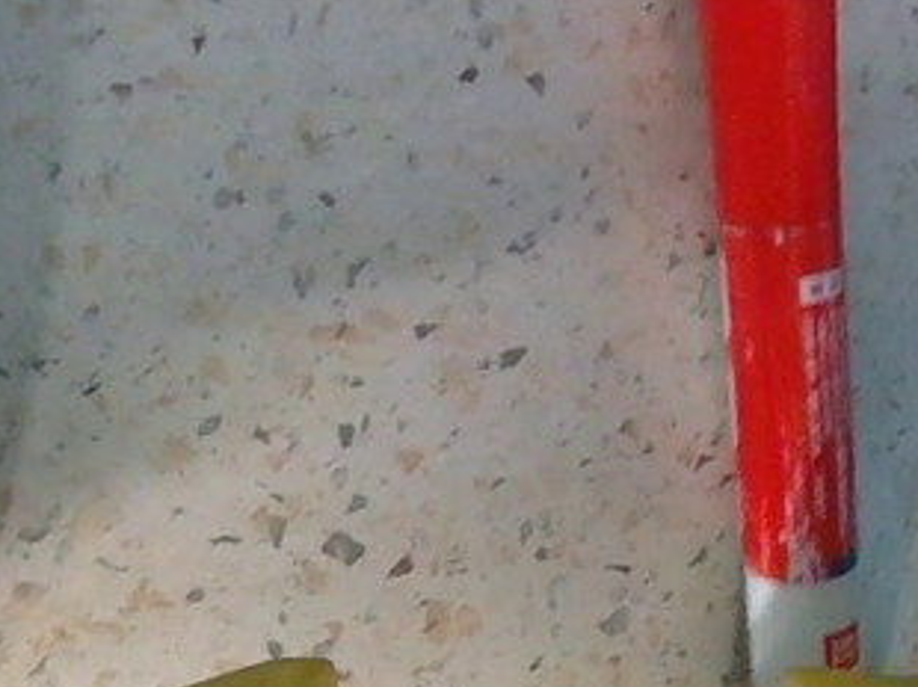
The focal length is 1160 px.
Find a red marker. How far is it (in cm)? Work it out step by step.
Location: (768, 7)
Opposite edges: (730, 341), (849, 336)
Size in pixels = √((849 − 730)² + (341 − 336)²) = 119 px
Real size ≈ 1.4 cm
Distance = focal length × real size / size in pixels = 1160 × 1.4 / 119 = 13.6 cm
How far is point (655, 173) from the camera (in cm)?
14.0
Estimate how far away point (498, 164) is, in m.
0.128
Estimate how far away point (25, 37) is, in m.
0.102
